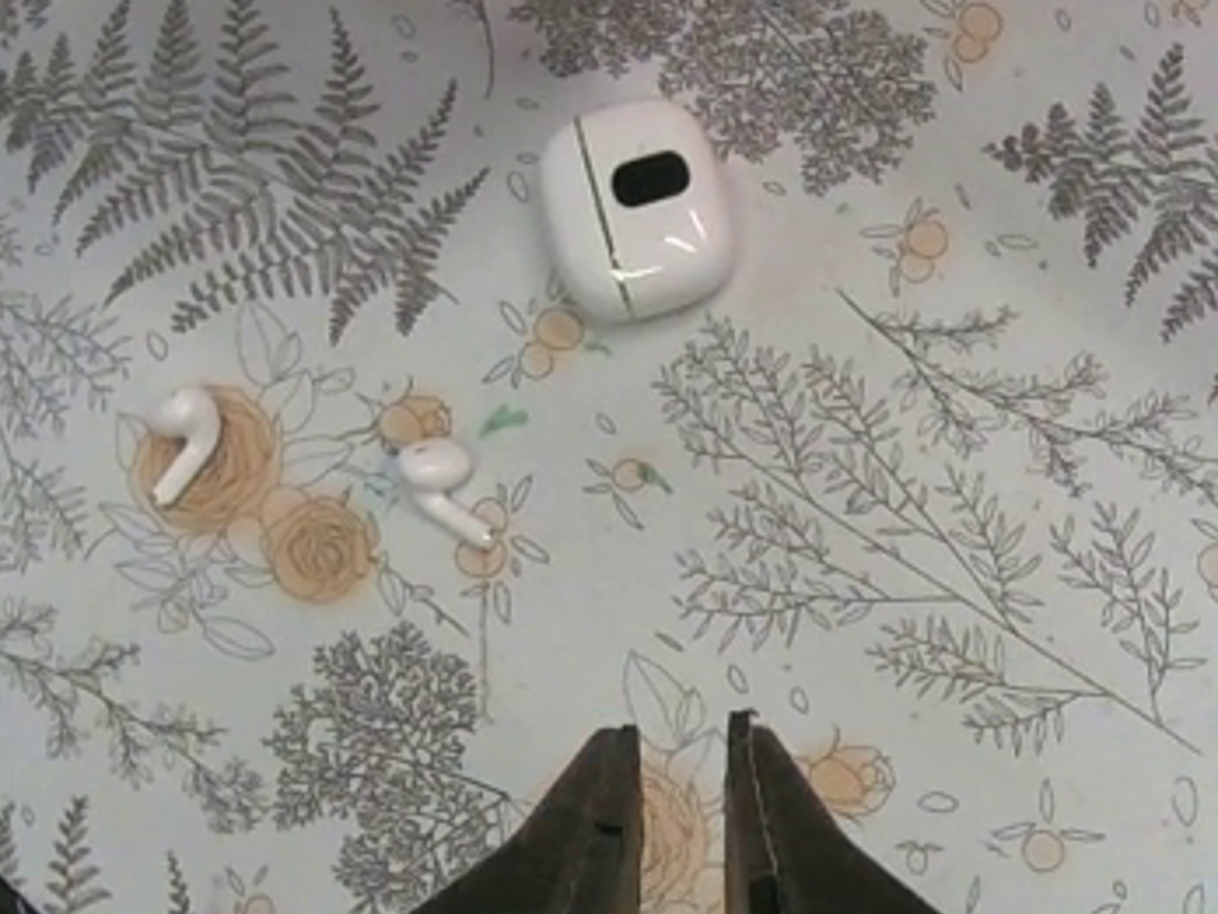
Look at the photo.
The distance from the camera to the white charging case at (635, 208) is 32.6 centimeters.
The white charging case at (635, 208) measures 4.3 centimeters across.
